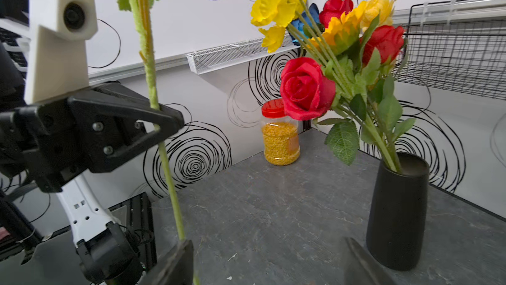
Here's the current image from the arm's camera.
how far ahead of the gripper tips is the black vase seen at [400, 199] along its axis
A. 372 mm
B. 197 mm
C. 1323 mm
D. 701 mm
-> B. 197 mm
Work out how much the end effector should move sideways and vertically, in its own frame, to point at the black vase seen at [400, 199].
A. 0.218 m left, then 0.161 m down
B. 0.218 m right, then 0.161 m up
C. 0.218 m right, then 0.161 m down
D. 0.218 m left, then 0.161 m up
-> C. 0.218 m right, then 0.161 m down
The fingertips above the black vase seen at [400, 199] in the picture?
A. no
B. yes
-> A. no
